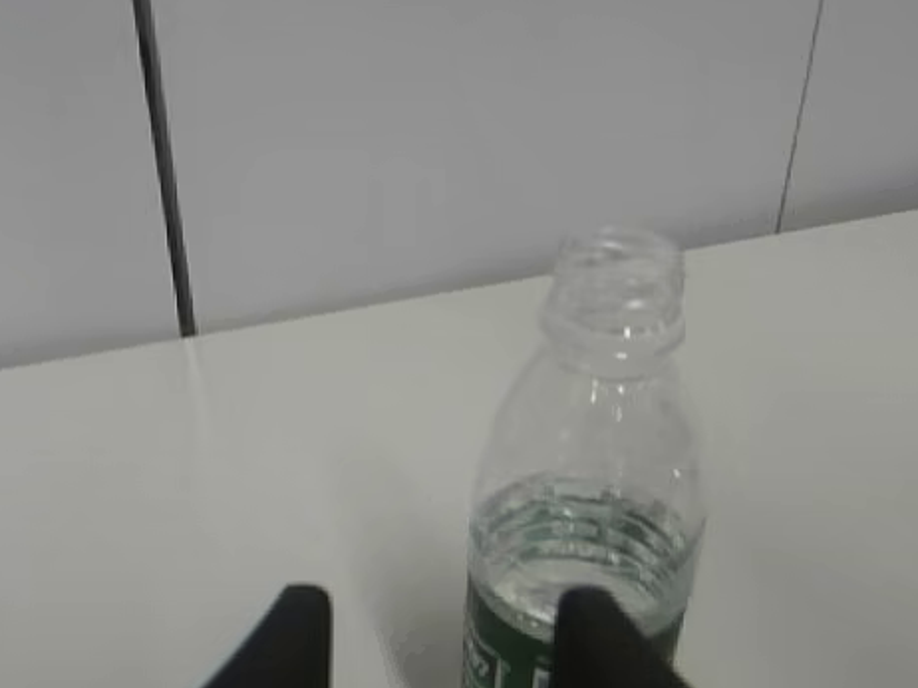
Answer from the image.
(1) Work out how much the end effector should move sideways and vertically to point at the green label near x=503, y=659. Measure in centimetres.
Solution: 1.5 to the right; 8.4 down
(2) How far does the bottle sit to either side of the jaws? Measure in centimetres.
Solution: 3.5 to the right
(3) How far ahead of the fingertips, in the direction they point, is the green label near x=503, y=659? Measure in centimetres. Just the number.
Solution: 10.4
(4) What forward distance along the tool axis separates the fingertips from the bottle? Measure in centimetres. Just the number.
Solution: 11.0
